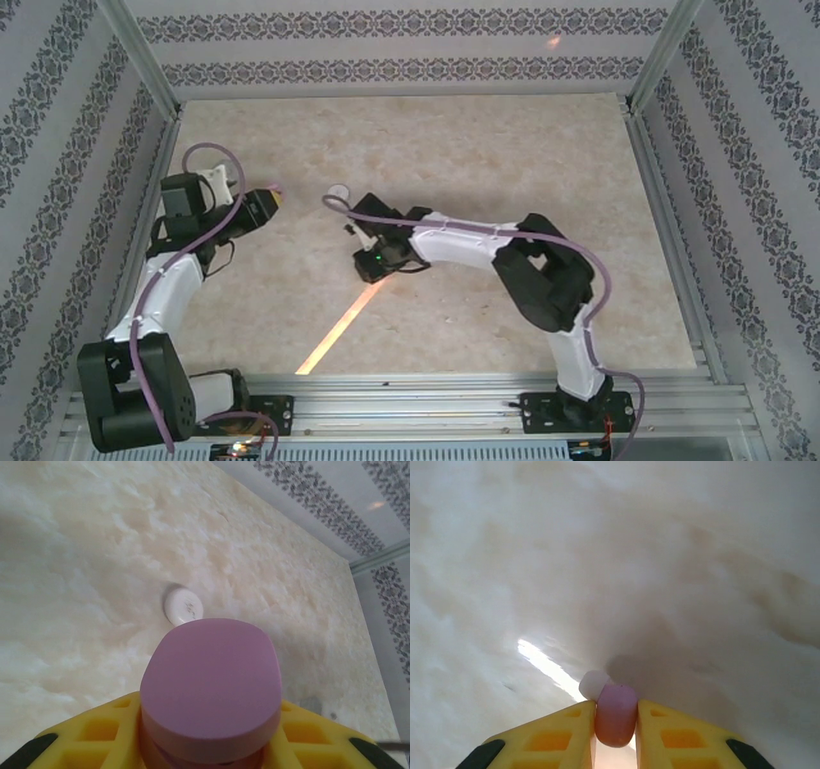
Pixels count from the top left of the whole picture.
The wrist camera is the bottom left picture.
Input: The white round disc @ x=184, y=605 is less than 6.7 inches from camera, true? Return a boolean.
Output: False
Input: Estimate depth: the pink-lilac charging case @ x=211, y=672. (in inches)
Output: 2.8 inches.
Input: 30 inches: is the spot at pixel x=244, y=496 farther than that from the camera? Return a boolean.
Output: False
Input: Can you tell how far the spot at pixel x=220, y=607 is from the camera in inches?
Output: 13.9 inches.
